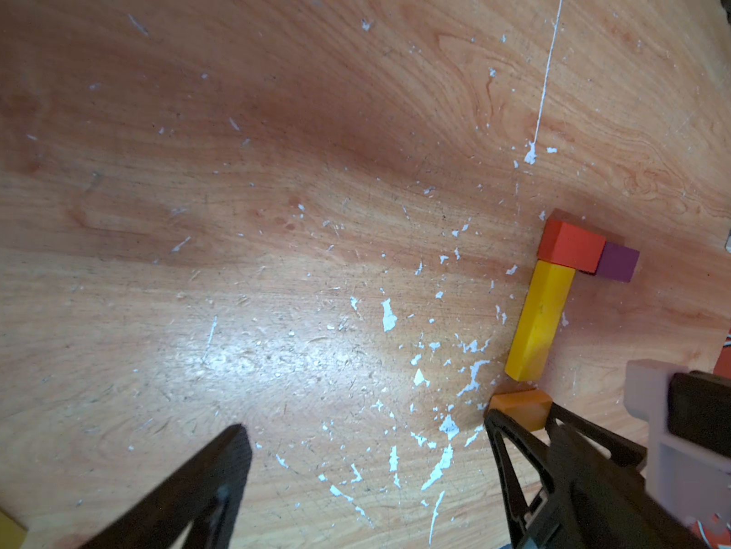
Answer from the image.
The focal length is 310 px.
Give an estimate of the overall length of the yellow bar at pixel 553,277. Give it in centimeters. Digits only.
Answer: 8.9
Depth estimate for the orange block at pixel 571,246, please. Give it in centimeters. Digits only.
Answer: 23.1
